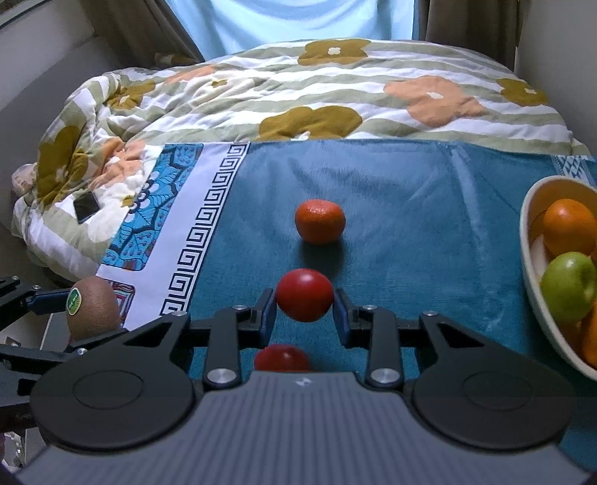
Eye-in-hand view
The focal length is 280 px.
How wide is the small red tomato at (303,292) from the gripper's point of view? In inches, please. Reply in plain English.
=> A grasp on the small red tomato at (303,292) requires a jaw opening of about 1.1 in.
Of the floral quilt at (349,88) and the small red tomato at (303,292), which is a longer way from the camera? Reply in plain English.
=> Of the pair the floral quilt at (349,88) and the small red tomato at (303,292), the one farther out is the floral quilt.
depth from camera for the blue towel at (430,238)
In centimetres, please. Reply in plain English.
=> The distance between the lens and the blue towel at (430,238) is 20.9 cm.
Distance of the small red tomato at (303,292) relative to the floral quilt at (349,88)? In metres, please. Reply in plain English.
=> The real-world distance between the floral quilt at (349,88) and the small red tomato at (303,292) is approximately 0.741 m.
